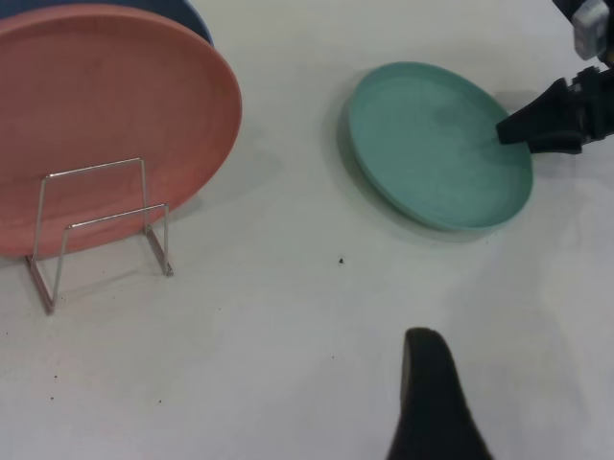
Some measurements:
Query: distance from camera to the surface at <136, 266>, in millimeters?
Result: 432 mm.
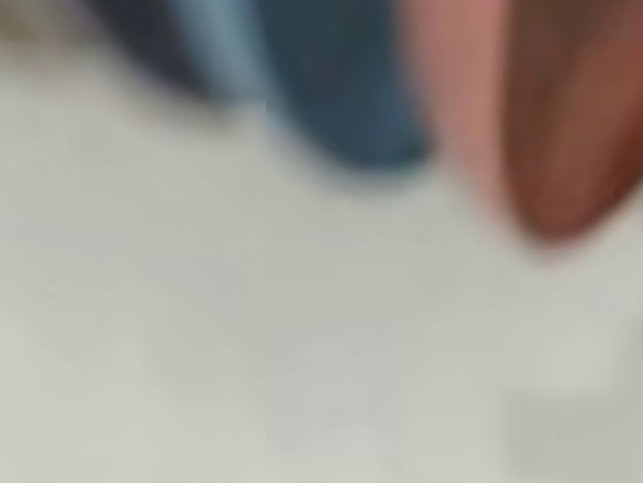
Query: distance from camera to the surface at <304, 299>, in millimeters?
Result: 368 mm.
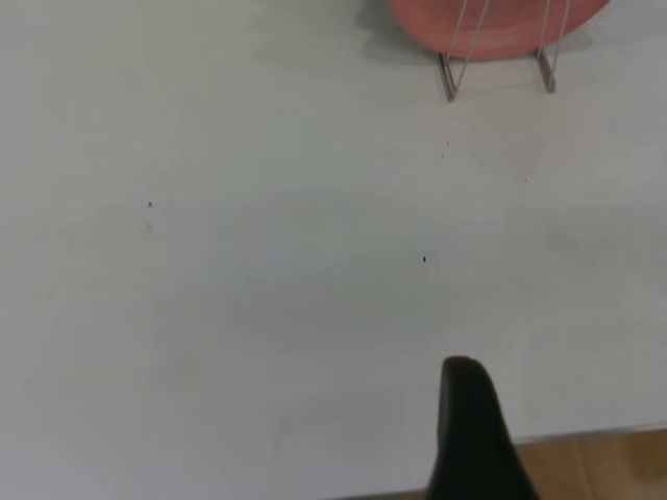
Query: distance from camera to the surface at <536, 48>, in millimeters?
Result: 540 mm.
